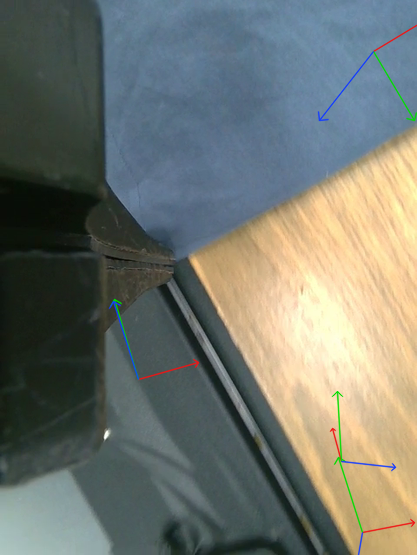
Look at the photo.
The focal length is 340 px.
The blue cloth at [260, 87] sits 132 mm from the camera.
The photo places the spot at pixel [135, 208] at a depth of 159 mm.
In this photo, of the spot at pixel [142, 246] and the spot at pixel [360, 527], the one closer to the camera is the spot at pixel [142, 246].
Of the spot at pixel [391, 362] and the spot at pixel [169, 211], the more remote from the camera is the spot at pixel [169, 211].
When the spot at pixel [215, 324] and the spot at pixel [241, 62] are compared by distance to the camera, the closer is the spot at pixel [241, 62].
